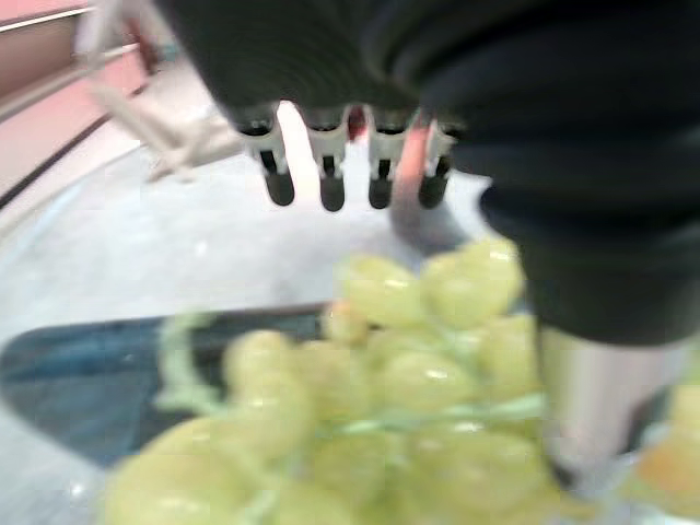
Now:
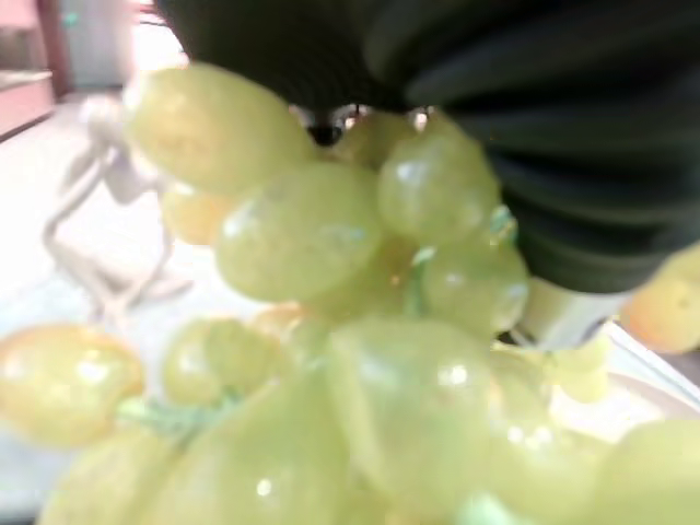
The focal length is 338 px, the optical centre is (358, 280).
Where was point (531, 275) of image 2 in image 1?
moved
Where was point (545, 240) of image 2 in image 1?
on the gripper
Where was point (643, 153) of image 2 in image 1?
on the gripper
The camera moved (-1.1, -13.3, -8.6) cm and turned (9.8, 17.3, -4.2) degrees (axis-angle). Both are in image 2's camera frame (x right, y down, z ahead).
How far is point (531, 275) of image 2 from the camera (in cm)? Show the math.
In image 1: it moved, so can't triangulate
Depth ≈ 6.7 cm
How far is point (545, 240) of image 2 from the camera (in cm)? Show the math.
In image 1: it moves with the camera, so can't triangulate
Depth ≈ 5.7 cm
